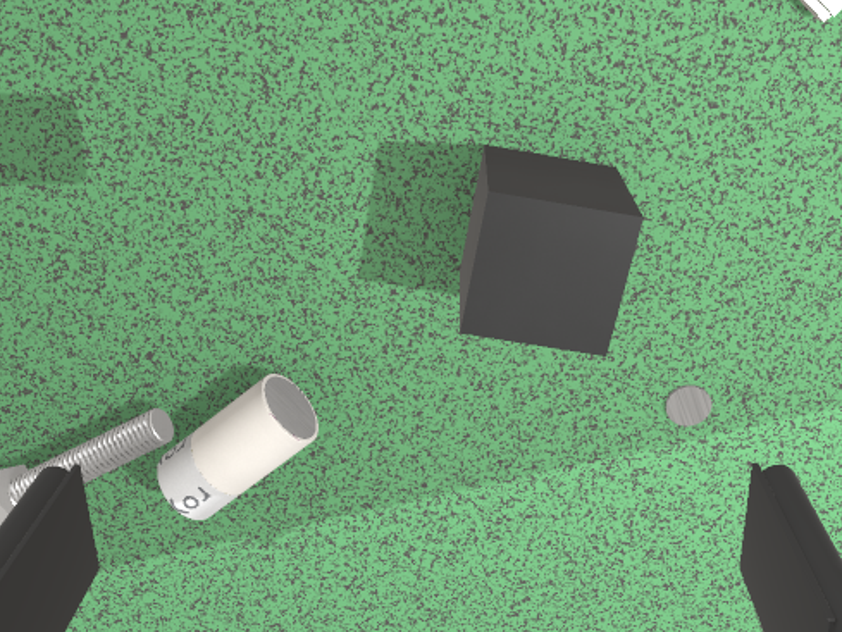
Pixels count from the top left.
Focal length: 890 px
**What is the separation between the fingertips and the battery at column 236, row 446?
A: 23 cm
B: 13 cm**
A

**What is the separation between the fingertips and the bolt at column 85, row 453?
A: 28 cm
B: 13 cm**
A

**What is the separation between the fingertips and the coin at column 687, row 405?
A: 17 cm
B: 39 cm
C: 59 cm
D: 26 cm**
D

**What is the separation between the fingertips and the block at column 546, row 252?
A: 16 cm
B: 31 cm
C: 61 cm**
A

